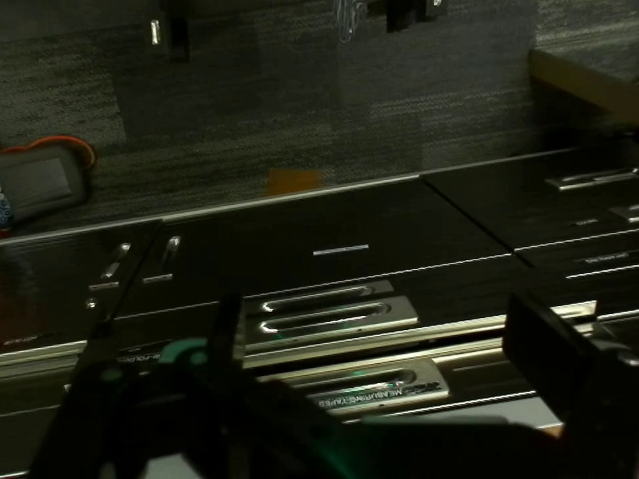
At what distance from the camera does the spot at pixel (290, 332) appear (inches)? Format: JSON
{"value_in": 23.3}
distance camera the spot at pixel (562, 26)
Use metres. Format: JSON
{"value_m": 1.156}
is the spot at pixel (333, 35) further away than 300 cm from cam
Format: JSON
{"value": false}
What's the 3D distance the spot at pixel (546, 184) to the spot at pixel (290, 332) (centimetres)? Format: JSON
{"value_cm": 60.3}
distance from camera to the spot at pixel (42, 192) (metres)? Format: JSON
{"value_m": 1.144}
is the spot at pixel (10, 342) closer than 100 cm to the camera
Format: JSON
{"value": true}
